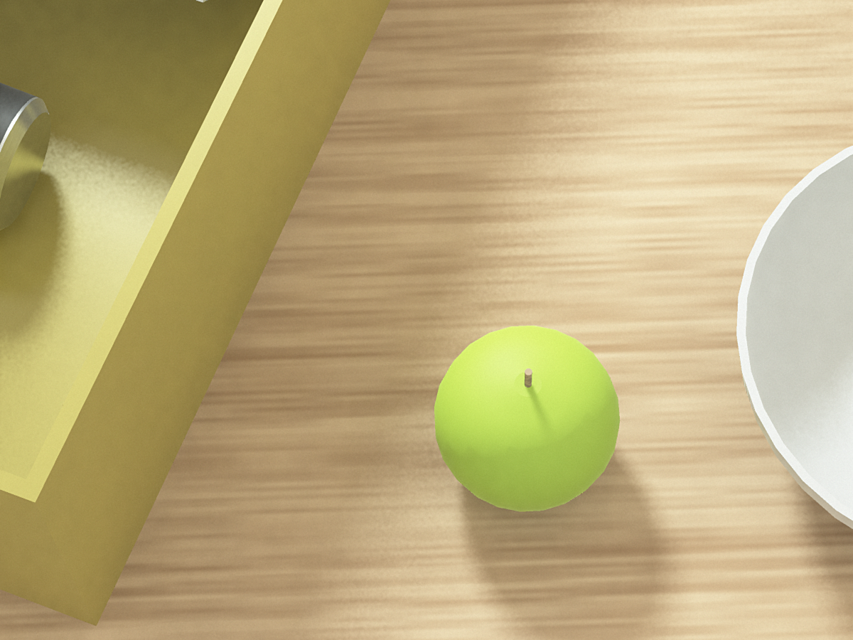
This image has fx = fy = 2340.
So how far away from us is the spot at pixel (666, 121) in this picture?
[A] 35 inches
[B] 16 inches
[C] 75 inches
[A]
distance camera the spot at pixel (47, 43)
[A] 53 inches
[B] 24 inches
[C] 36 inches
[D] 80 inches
[C]
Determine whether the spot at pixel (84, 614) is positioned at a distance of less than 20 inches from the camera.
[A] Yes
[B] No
[B]
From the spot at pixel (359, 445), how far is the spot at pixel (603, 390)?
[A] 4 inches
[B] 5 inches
[A]
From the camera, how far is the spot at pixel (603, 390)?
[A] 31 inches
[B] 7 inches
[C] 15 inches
[A]
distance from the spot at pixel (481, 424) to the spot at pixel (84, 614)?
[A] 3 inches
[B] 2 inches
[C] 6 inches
[C]
